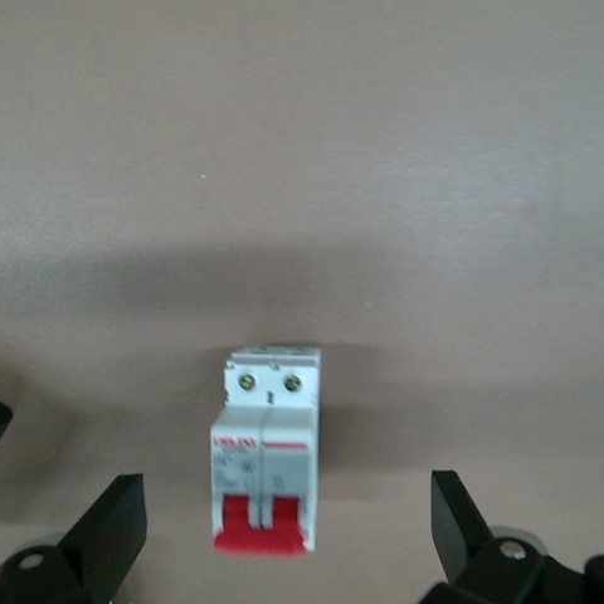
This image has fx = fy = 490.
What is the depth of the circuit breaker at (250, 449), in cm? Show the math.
True size ≈ 3.8 cm
Opposite edges: (210, 449), (317, 451)
Size in the image = √((317 − 210)² + (451 − 449)²) = 107 px
Depth = focal length × true size / size in the image = 490 × 3.8 / 107 = 17.4 cm
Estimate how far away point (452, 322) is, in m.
0.225
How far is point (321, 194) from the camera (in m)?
0.219
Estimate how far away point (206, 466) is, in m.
0.240
